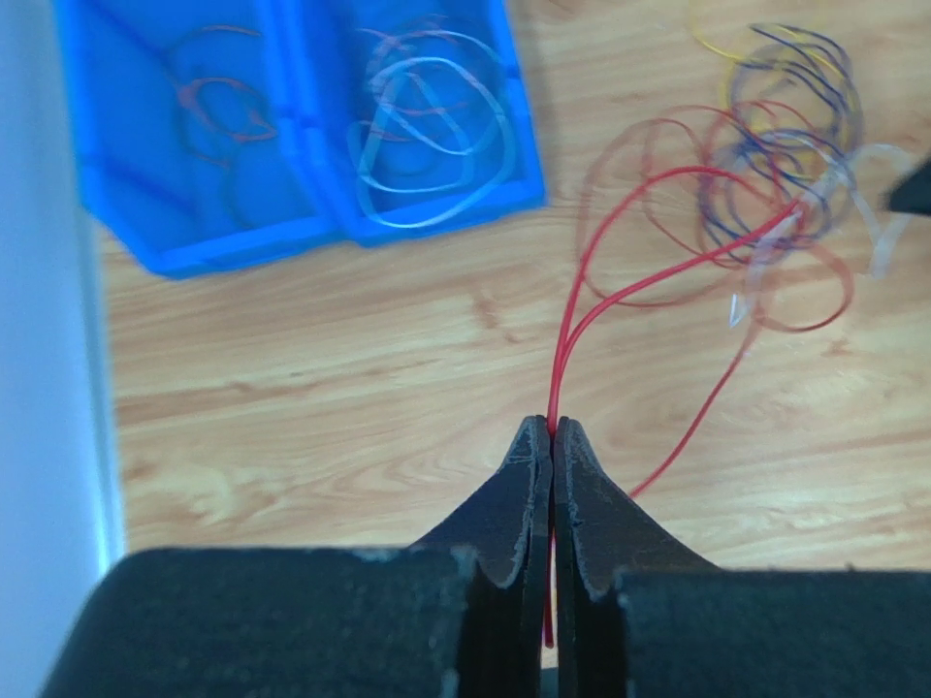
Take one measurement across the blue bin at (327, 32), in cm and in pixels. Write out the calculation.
Physical size ≈ 16.6 cm
Edge pixels: (282, 129), (523, 85)
Size in pixels = √((523 − 282)² + (129 − 85)²) = 245 px
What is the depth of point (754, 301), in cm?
50.9
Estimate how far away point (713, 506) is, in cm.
49.2
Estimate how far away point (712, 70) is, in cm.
53.2
